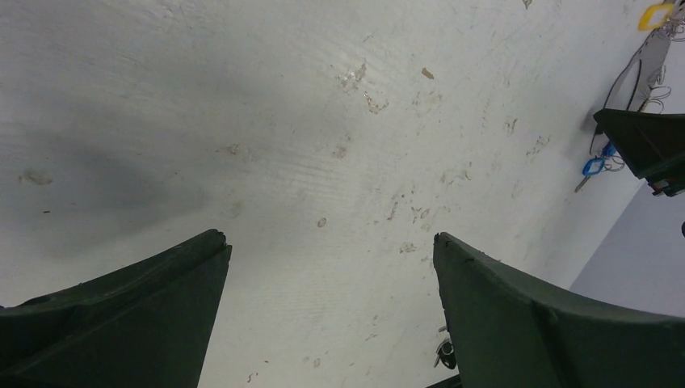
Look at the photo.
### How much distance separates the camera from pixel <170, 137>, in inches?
5.6 inches

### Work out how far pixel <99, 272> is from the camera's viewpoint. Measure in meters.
0.153 meters

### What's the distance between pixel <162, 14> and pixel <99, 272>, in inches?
4.4 inches

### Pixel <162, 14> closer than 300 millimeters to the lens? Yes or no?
yes

